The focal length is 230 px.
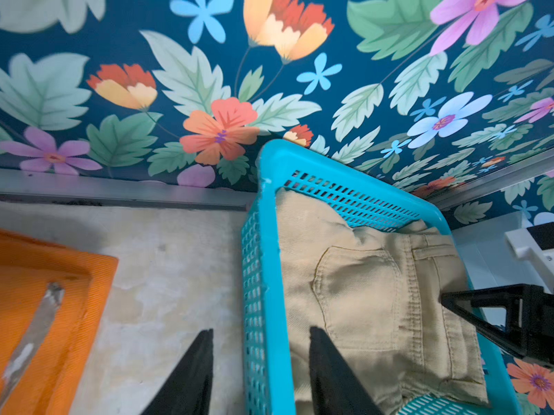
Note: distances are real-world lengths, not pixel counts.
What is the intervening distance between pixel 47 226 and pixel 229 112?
167 millimetres

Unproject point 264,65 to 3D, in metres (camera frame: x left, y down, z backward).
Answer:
(0.010, -0.095, -0.166)

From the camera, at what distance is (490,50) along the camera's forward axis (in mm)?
207

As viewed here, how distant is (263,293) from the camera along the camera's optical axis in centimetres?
15.6

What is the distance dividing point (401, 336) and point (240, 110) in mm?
314

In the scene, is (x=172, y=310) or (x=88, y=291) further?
(x=172, y=310)

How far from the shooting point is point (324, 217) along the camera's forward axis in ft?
0.910

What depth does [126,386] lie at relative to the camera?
167 millimetres

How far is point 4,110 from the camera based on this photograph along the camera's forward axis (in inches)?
5.64

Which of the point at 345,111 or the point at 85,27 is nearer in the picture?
the point at 85,27

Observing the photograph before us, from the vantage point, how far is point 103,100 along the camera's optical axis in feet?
0.512

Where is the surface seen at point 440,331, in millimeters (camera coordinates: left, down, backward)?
(-198, 141, -290)

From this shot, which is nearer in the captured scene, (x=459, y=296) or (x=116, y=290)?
(x=116, y=290)

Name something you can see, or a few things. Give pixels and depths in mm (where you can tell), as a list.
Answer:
- basket [253,287]
- tan pants [357,298]: 278 mm

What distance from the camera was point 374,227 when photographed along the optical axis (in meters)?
0.364

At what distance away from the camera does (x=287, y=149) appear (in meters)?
0.206

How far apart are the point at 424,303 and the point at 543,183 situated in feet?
1.330

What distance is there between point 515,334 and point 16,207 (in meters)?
0.456
